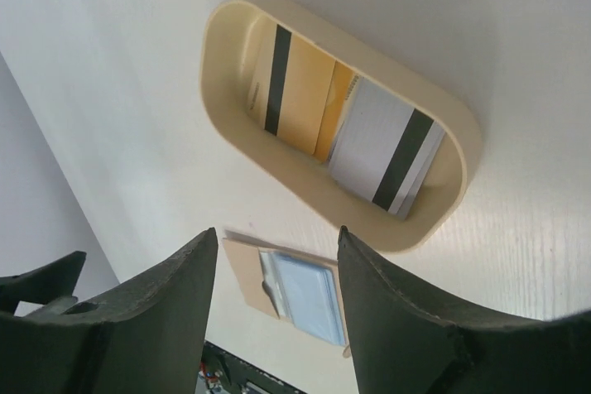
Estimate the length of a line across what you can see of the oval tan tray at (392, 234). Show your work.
Physical size ≈ 10.4 cm
Opposite edges: (289, 188), (370, 48)
Size in the image = √((370 - 289)² + (188 - 48)²) = 162 px
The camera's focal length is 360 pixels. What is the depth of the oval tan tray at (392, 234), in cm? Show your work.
Distance from the camera = focal length · physical size / size in the image = 360 · 10.4 / 162 = 23.1 cm
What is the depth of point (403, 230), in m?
0.23
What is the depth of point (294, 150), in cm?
27.6
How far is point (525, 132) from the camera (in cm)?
18.3
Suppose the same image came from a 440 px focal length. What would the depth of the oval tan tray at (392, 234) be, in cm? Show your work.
Distance from the camera = focal length · physical size / size in the image = 440 · 10.4 / 162 = 28.2 cm
